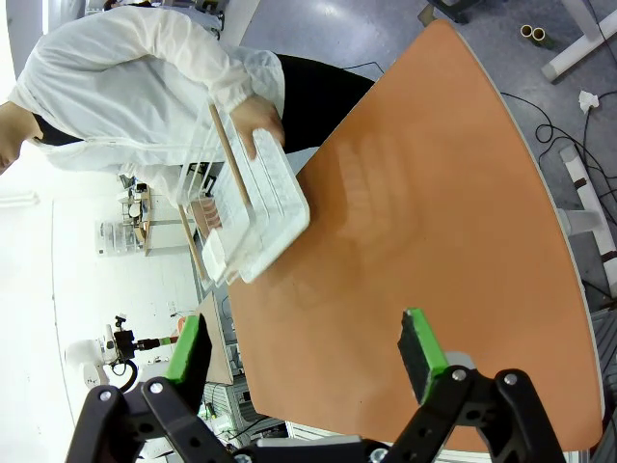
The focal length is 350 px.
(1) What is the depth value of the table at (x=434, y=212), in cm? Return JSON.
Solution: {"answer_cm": 48.5}
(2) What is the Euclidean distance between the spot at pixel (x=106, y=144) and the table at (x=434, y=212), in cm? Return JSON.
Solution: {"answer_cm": 71.2}
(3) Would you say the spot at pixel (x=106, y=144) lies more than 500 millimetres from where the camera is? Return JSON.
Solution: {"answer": true}
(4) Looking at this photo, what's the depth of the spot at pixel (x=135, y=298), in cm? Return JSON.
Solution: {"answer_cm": 361.2}
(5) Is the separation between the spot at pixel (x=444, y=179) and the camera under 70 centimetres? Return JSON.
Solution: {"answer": true}
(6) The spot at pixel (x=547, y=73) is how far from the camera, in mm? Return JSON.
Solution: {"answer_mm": 883}
